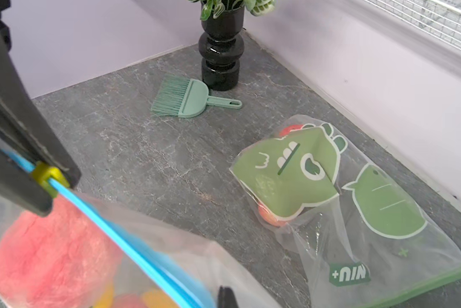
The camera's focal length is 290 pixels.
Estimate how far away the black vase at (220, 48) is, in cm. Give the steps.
Actual span ≈ 9.9 cm
Endpoints: (198, 48), (243, 48)
Span in the image = 243 − 198 = 45 px
Depth = focal length × actual span / span in the image = 290 × 9.9 / 45 = 63.8 cm
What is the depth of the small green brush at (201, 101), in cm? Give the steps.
Actual span ≈ 17.9 cm
Endpoints: (158, 93), (234, 108)
Span in the image = √((234 − 158)² + (108 − 93)²) = 77 px
Depth = focal length × actual span / span in the image = 290 × 17.9 / 77 = 67.4 cm
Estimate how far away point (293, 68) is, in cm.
76.3
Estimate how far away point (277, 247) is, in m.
0.448
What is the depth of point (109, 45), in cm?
70.6
